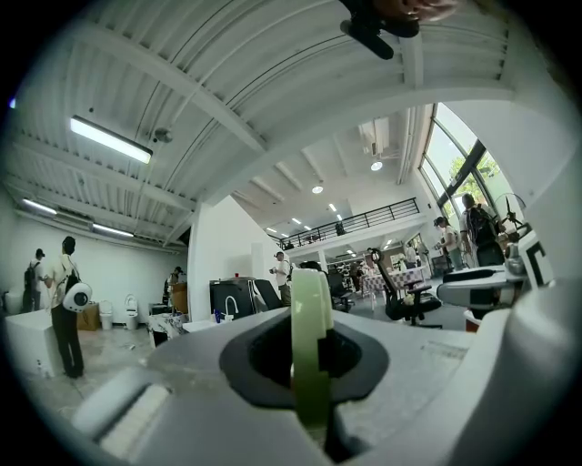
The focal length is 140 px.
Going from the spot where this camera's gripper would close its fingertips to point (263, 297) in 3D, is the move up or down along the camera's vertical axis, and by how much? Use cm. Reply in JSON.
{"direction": "down", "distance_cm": 52.1}

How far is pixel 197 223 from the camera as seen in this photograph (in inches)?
77.52

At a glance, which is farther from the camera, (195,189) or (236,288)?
(195,189)

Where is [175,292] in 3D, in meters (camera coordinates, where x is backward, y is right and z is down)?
(-2.138, -2.393, 1.104)

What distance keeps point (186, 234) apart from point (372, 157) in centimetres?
752.4

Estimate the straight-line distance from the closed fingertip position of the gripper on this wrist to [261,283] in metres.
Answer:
1.436

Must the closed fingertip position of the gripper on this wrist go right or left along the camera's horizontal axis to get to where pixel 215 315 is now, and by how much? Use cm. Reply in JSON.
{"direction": "left", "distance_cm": 97.2}

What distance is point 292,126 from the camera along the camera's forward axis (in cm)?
125.1

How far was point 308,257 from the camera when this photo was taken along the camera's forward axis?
7432mm

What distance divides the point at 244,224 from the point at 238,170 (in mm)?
2319

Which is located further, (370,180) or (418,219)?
(370,180)

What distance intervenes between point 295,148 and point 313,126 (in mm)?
329

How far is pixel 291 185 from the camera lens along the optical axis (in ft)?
22.959

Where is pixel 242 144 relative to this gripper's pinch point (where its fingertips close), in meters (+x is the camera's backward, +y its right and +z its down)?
(-1.360, -0.672, -1.231)

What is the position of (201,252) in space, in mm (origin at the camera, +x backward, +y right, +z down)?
(-1901, -1466, 233)

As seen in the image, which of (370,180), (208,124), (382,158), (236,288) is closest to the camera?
(208,124)

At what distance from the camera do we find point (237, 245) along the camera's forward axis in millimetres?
3251

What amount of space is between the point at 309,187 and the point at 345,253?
13.611ft

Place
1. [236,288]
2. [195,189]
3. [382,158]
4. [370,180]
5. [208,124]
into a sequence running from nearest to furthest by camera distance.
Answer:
1. [208,124]
2. [236,288]
3. [195,189]
4. [382,158]
5. [370,180]

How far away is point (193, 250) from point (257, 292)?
48.44 inches

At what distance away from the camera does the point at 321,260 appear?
6650 mm

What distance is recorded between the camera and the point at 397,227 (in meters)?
5.068

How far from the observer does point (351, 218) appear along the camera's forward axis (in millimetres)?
6365

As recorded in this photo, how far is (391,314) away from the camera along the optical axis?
1131mm

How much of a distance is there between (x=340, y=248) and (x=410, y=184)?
181.51 inches

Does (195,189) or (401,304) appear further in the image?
(195,189)

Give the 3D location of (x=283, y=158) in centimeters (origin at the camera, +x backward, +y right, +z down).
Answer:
(-152.1, -14.3, -95.4)
